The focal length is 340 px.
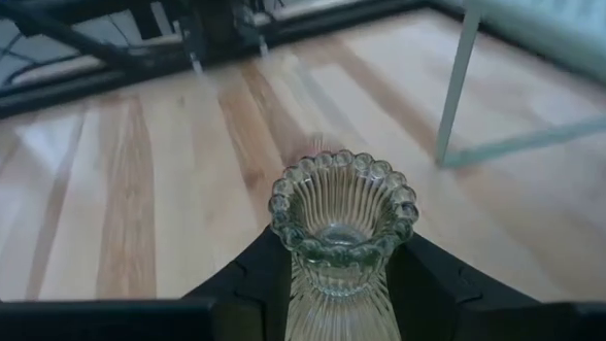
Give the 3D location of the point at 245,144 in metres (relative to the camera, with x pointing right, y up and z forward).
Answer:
(-0.063, 0.028, 0.373)

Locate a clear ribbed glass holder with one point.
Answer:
(343,237)

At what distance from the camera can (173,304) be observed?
3.6 centimetres

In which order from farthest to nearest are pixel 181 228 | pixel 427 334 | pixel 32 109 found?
pixel 32 109, pixel 181 228, pixel 427 334

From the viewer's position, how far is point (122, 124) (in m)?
0.437

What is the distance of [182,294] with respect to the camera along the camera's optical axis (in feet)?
0.813

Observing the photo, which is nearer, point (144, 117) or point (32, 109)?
point (144, 117)

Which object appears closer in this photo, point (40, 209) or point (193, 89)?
point (40, 209)

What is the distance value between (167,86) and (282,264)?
1.600 feet

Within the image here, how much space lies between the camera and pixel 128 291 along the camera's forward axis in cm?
25.5

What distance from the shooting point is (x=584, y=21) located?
5.99 inches

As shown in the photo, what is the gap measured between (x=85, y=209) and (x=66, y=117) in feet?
0.699

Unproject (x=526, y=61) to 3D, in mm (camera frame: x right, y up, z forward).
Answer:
(289, 142, 430)

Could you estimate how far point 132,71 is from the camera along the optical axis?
1.693 feet

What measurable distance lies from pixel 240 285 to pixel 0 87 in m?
0.676

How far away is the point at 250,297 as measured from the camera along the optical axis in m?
0.060

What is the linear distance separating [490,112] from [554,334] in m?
0.377

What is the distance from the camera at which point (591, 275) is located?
22.0 cm
